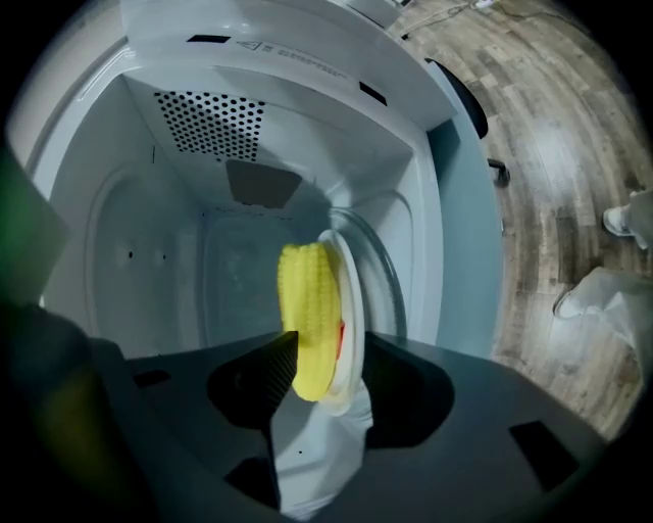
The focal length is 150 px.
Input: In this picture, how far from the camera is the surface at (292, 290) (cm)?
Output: It's 10.4 centimeters away.
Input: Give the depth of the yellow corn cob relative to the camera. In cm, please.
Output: I'd estimate 9.9 centimeters.
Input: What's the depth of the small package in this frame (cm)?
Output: I can't find the small package in this picture.
